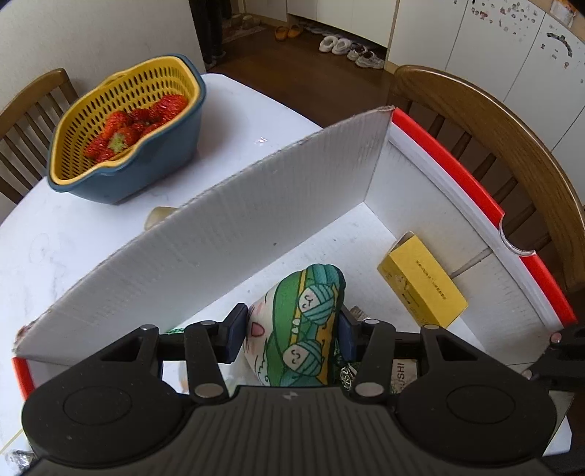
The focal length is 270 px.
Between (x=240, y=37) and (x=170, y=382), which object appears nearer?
(x=170, y=382)

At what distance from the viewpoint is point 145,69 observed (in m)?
0.24

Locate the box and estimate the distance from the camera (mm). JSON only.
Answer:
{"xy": [255, 204], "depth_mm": 146}

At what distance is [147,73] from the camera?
0.25 meters

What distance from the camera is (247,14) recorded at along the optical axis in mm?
1934

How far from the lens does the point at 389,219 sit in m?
0.22

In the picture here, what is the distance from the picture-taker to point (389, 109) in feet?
0.47

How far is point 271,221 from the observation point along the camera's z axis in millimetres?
169

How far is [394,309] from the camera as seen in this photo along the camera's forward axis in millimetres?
199

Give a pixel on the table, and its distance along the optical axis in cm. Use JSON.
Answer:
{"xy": [55, 249], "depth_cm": 22.9}

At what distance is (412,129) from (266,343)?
0.14 m

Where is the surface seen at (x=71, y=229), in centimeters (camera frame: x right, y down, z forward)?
(-24.8, -1.8, 23.8)

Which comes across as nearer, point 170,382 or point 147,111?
point 170,382

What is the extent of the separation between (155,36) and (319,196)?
1.04m

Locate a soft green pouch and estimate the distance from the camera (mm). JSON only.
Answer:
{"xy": [307, 322], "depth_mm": 119}

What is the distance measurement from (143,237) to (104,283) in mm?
34

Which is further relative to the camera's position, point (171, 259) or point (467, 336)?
point (467, 336)

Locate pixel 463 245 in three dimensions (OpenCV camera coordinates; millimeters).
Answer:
(113, 0, 152)

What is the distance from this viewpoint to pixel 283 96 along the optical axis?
55.63 inches

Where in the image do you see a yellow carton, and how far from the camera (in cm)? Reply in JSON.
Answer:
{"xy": [420, 282], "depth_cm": 17.5}

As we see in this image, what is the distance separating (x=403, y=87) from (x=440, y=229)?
314 mm
